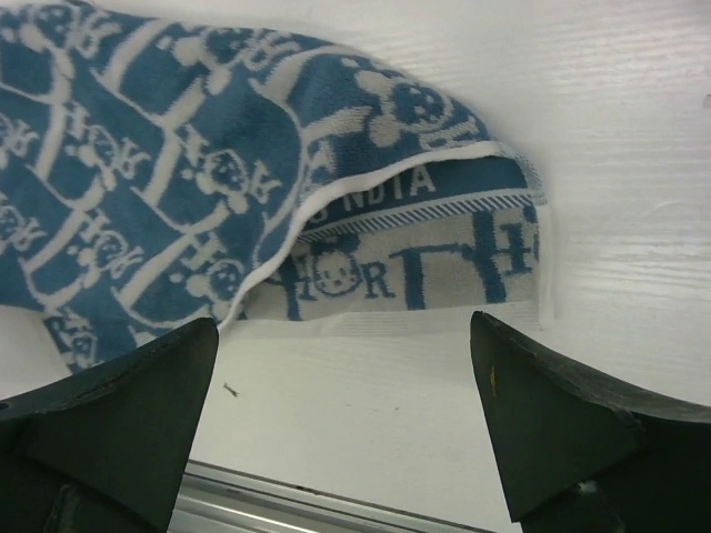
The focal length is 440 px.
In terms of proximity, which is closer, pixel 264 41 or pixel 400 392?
pixel 264 41

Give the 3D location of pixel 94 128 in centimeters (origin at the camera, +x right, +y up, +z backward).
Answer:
(-15.6, 8.4, -25.9)

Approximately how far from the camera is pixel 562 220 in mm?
195

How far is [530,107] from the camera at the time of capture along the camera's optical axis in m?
0.186

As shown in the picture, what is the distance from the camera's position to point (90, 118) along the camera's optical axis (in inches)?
10.12

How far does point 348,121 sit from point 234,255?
0.107 meters

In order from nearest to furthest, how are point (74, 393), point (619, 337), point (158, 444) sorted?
1. point (74, 393)
2. point (158, 444)
3. point (619, 337)

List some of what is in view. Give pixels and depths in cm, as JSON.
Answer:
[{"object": "pale underside", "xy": [444, 260], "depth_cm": 21.6}]

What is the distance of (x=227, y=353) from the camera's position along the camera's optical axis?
0.283 m

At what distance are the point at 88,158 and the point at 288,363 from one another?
17.7 cm

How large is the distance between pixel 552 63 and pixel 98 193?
26.5 centimetres

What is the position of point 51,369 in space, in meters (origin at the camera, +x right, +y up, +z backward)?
(-0.245, -0.080, -0.348)

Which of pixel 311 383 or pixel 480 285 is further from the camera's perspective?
pixel 311 383

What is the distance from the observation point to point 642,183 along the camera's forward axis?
0.181 metres

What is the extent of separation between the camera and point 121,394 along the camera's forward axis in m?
0.089

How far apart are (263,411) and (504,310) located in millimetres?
169

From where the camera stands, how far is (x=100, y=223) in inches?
11.12

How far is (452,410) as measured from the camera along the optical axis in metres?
0.243
